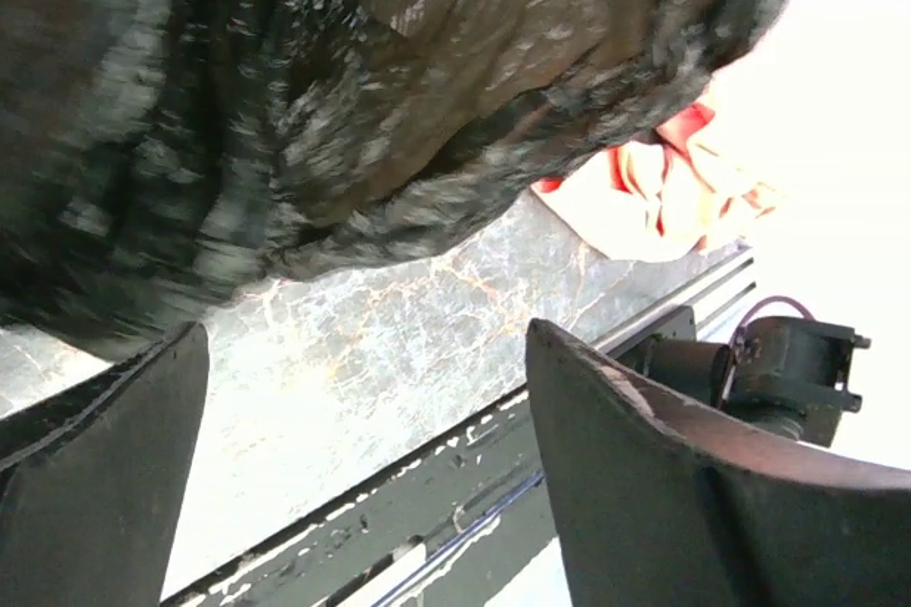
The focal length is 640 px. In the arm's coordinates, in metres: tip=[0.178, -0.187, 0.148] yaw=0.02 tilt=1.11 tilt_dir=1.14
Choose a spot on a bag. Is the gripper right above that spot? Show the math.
Bag: at (327, 76)
Spot straight below the gripper: (133, 317)
Gap right in the image ≈ 0.005 m
Gap up in the image ≈ 0.068 m
Image right, in the arm's axes = (cos(yaw), sin(yaw)) = (cos(0.02), sin(0.02)) = (1.000, 0.020)
Image up, in the arm's axes = (-sin(yaw), cos(yaw)) = (-0.020, 1.000)
Move = gap right · image right + gap up · image up = 0.005 · (1.000, 0.020) + 0.068 · (-0.020, 1.000) = (0.004, 0.068) m
Target = tip + move = (0.178, -0.187) + (0.004, 0.068) = (0.182, -0.119) m
Length of the move = √(0.004² + 0.068²) = 0.068 m
Lined up (within 0.02 m)? 0.068 ≥ 0.02, so no
